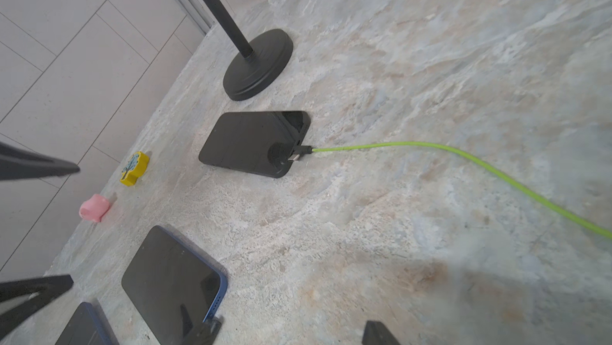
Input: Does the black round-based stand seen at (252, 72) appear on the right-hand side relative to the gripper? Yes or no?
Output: no
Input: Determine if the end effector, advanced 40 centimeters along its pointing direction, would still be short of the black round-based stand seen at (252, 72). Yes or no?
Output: no
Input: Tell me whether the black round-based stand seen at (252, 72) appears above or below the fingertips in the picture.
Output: The black round-based stand seen at (252, 72) appears above the fingertips in the picture.
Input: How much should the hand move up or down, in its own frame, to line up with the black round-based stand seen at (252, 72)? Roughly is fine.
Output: Offset is 6 centimeters up.
